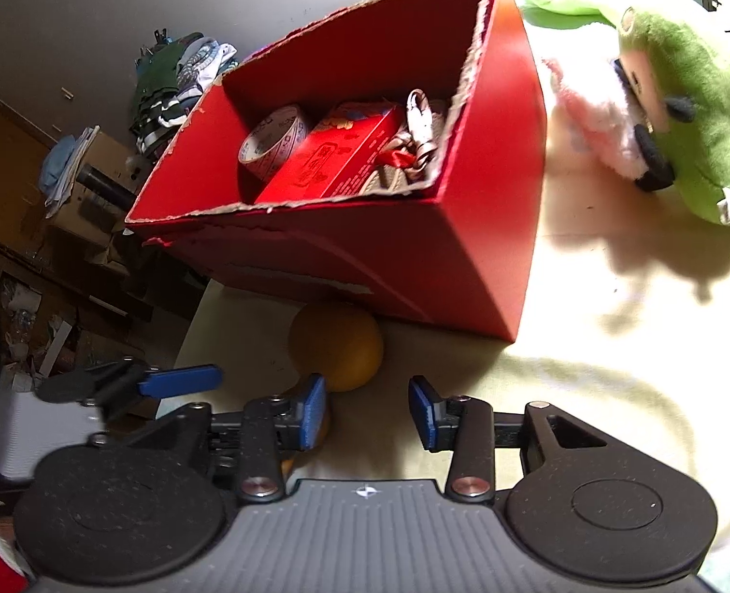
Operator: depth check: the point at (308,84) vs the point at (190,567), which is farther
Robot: the point at (308,84)
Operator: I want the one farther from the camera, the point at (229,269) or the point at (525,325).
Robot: the point at (229,269)
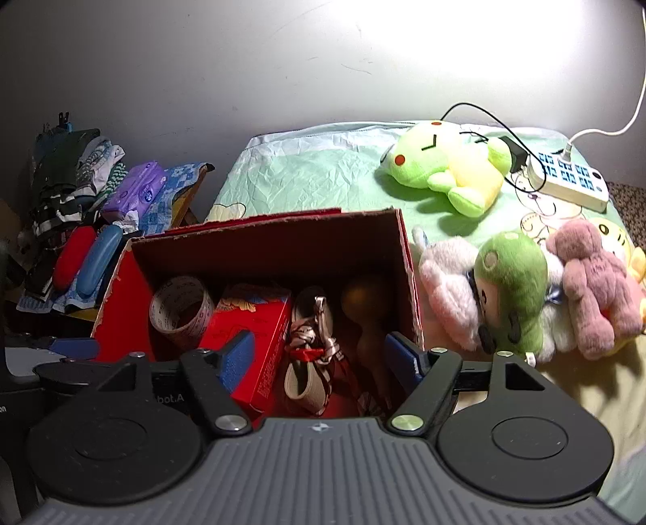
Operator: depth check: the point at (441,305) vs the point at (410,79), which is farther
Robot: the point at (410,79)
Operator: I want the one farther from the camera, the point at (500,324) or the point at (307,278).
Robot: the point at (307,278)
